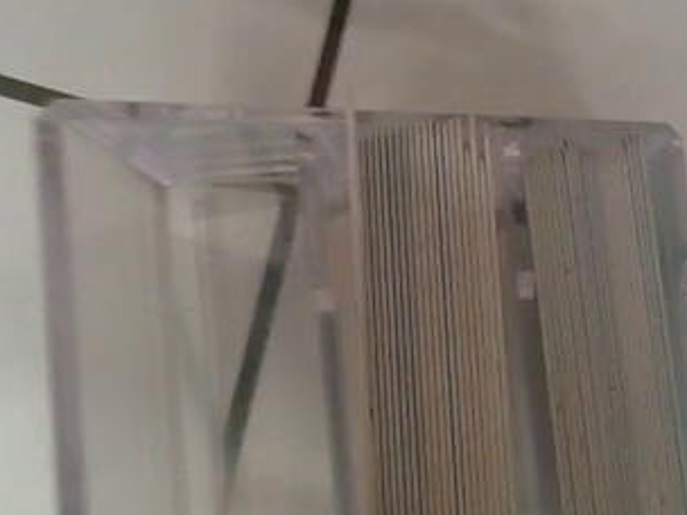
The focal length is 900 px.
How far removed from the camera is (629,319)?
11.5cm

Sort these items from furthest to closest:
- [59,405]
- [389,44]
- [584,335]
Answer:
[389,44]
[59,405]
[584,335]

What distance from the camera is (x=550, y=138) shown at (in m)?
0.116

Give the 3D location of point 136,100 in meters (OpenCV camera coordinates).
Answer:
(-0.040, -0.030, 0.174)

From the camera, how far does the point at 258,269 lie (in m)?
0.175

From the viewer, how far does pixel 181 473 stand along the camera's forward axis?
0.544 feet

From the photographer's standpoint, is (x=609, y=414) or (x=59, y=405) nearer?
(x=609, y=414)

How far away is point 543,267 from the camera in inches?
4.37

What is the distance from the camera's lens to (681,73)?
203 millimetres

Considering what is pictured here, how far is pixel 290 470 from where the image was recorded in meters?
0.170

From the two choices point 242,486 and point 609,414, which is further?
point 242,486

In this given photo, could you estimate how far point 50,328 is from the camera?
0.164 m

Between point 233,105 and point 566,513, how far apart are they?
10.4 centimetres

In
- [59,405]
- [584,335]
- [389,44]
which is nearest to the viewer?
[584,335]

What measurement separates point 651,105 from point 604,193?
94 millimetres

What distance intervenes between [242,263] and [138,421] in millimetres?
36

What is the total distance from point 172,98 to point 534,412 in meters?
0.101

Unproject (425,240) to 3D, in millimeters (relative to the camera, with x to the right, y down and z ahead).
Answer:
(10, -2, 107)

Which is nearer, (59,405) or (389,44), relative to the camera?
(59,405)

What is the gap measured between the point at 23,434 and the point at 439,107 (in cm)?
10.4

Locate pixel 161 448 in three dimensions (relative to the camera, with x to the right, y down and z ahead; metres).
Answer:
(-0.034, 0.036, 0.166)

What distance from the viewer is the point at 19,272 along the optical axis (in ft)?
0.541
